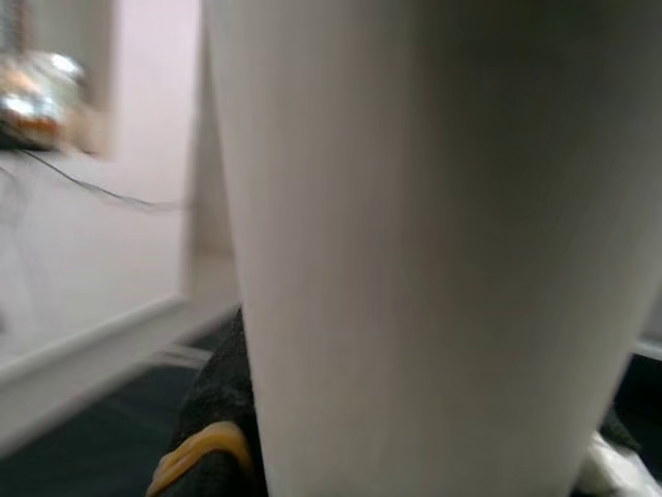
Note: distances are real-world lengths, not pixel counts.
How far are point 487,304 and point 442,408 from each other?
0.016 m

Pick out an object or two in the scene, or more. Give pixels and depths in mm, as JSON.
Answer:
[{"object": "leg", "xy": [434, 249], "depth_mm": 46}]

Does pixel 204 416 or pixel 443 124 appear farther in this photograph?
pixel 204 416

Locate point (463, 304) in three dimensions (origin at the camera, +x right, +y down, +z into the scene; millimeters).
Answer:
(16, 7, 49)

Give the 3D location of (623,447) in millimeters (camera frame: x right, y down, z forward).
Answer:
(45, 32, 64)

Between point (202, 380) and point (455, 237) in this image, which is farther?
point (202, 380)

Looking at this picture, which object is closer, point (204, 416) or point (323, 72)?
point (323, 72)

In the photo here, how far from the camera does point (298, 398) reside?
5.9 centimetres

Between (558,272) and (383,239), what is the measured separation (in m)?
0.020

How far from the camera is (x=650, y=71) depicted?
0.136ft

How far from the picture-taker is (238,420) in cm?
6.6

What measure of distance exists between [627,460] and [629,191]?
44 mm

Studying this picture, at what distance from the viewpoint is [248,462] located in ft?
0.211

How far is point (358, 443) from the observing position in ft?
0.195

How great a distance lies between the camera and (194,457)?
0.199ft

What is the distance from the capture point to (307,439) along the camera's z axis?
6.1 cm

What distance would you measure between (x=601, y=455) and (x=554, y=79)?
0.184 feet

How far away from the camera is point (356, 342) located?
52 millimetres
